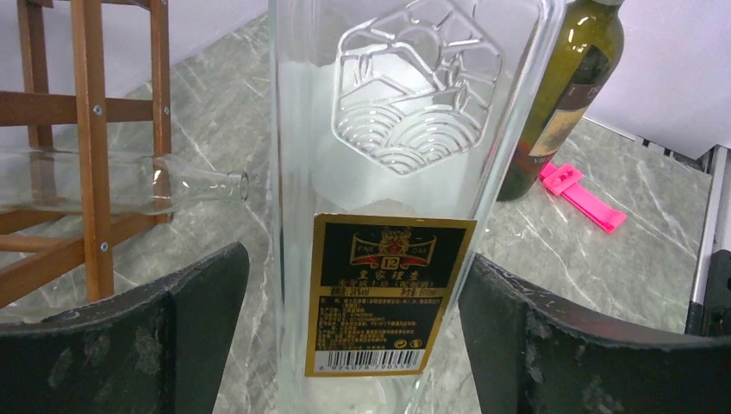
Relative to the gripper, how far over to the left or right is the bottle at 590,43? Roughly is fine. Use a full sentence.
The left/right gap between the gripper fingers and the bottle at 590,43 measures 18 centimetres right.
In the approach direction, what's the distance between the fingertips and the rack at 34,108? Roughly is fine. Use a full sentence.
In the pointing direction, the distance still to close between the jaws and the rack at 34,108 is 11 centimetres.
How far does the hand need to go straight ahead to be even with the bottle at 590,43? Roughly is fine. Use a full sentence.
To be level with the bottle at 590,43, the gripper must still advance 20 centimetres.
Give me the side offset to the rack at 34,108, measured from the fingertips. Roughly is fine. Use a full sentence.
The lateral offset of the rack at 34,108 from the gripper fingertips is 20 centimetres left.
